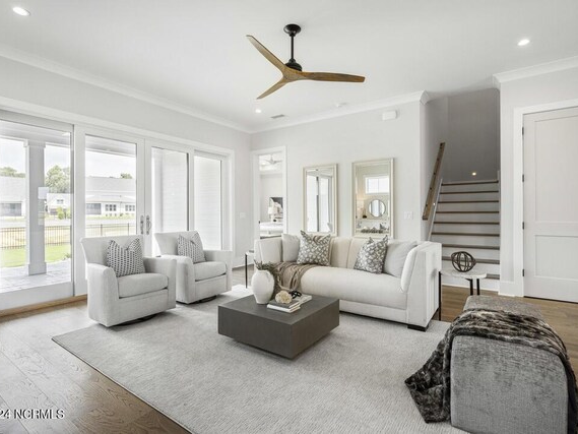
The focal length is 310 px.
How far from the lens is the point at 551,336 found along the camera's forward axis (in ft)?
5.34

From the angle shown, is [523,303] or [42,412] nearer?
[42,412]

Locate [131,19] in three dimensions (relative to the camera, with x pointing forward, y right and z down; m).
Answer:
(2.94, -1.46, -1.83)

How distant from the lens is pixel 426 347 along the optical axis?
8.65 feet

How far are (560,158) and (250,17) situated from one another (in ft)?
13.2

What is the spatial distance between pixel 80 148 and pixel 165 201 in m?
1.40

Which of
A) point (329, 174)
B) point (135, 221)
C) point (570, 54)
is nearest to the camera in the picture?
point (570, 54)

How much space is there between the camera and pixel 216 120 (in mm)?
5990

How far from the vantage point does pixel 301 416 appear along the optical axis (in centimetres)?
177

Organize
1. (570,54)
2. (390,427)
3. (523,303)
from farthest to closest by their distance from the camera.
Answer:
1. (570,54)
2. (523,303)
3. (390,427)

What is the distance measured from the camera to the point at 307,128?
6004 mm

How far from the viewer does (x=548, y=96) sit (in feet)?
12.8

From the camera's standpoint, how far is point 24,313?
3.67 meters

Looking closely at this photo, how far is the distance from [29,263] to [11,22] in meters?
2.57

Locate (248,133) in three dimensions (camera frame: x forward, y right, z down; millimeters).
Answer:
(6777, -870, -1796)

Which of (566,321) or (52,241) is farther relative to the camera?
(52,241)

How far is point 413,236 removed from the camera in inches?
192

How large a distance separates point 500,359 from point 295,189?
4852 mm

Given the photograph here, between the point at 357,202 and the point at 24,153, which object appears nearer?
the point at 24,153

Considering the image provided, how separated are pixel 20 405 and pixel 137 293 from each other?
1404mm

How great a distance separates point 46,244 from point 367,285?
3919 millimetres

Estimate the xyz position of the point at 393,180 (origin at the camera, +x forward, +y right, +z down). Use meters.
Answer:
(5.03, 1.70, -0.59)

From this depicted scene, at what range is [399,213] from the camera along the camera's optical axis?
503 centimetres
